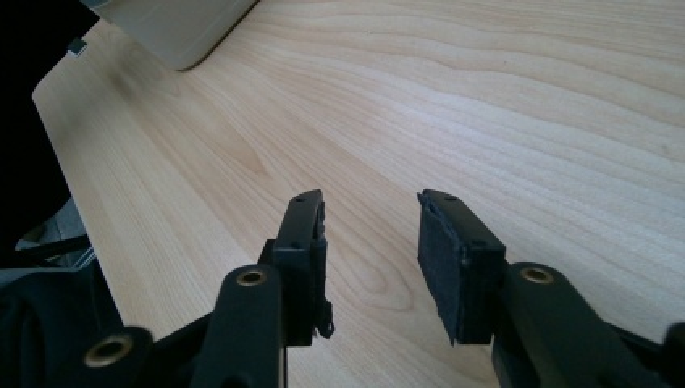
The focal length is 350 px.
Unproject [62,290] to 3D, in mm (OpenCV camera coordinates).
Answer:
(-233, 81, 291)

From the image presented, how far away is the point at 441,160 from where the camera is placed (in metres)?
0.163

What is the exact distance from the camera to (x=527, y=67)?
0.548ft

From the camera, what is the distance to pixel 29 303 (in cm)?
27.6

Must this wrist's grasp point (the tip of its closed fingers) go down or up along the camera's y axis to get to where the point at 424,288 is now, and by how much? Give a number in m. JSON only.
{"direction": "down", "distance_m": 0.032}

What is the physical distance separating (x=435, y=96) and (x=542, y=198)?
0.075m

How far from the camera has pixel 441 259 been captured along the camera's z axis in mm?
84

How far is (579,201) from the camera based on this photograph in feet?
0.433

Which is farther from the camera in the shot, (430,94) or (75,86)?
(75,86)

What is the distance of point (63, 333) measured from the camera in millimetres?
246

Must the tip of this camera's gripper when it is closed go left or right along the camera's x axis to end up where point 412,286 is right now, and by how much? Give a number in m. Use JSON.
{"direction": "right", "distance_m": 0.020}

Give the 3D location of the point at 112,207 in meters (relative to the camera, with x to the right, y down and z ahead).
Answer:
(-0.173, 0.011, 0.264)

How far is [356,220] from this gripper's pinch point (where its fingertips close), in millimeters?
56

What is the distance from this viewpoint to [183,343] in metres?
0.064

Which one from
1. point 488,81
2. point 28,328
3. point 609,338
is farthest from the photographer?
point 28,328

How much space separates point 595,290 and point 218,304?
0.400 feet

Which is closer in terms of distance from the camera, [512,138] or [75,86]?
[512,138]

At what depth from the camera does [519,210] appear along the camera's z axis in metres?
0.139

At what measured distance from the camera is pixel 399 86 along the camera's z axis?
0.195 metres

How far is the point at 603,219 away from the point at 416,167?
0.076m

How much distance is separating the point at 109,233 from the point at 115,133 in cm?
11.2

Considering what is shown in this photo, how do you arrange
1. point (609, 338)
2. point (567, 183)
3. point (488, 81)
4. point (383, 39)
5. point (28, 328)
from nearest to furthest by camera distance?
point (609, 338) → point (567, 183) → point (488, 81) → point (383, 39) → point (28, 328)

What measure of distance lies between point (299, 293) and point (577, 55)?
0.167 m

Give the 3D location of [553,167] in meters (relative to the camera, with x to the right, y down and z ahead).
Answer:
(0.086, -0.011, 0.142)

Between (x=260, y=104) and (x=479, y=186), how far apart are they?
15.7 centimetres

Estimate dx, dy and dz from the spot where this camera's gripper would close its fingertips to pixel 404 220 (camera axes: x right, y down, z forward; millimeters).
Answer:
(19, 6, 46)
